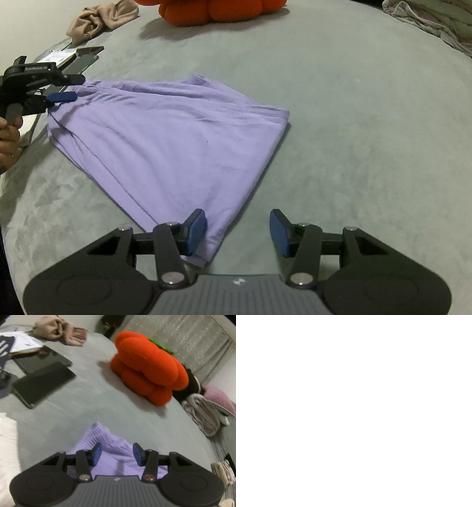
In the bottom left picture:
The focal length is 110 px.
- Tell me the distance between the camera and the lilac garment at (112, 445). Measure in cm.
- 16.6 cm
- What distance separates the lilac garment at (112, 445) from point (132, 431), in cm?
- 11.1 cm
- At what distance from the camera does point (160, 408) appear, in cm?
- 50.4 cm
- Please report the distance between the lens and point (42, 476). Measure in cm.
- 5.1 cm
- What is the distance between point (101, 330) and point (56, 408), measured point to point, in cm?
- 277.8 cm
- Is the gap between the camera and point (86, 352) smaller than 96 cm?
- yes
